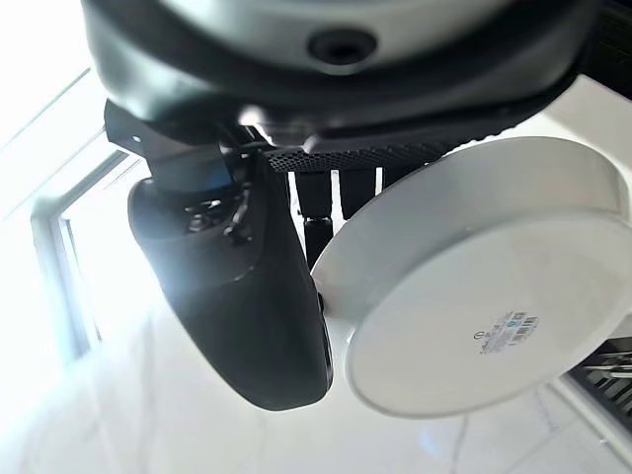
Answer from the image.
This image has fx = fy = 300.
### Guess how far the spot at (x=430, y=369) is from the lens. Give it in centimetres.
12.9 cm

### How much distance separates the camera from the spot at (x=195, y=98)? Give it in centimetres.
4.9 cm

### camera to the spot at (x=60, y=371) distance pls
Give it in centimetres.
88.5 cm

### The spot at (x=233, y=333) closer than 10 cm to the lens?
yes

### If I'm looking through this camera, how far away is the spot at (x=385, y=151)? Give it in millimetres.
78 mm

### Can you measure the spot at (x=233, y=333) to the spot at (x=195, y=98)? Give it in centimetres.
4.5 cm

